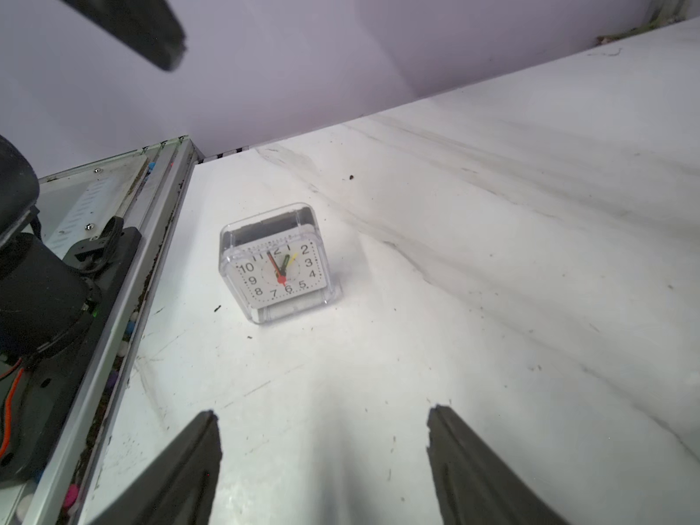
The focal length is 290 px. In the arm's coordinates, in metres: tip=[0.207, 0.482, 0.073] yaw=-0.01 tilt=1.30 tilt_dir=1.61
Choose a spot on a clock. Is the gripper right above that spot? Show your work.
Clock: pixel (272, 254)
Going straight down, the gripper lands at: (344, 474)
Gap right in the picture ≈ -0.031 m
Gap up in the picture ≈ 0.089 m
Picture right, in the arm's axes = (cos(yaw), sin(yaw)) = (cos(-0.01), sin(-0.01)) = (1.000, -0.010)
Picture up, in the arm's axes = (-sin(yaw), cos(yaw)) = (0.010, 1.000)
Move = gap right × picture right + gap up × picture up = -0.031 × (1.000, -0.010) + 0.089 × (0.010, 1.000) = (-0.030, 0.089) m
Goal = tip + move = (0.207, 0.482) + (-0.030, 0.089) = (0.177, 0.571) m
Distance to move = √((-0.030)² + 0.089²) = 0.094 m
Lined up (within 0.02 m)? 0.094 ≥ 0.02, so no
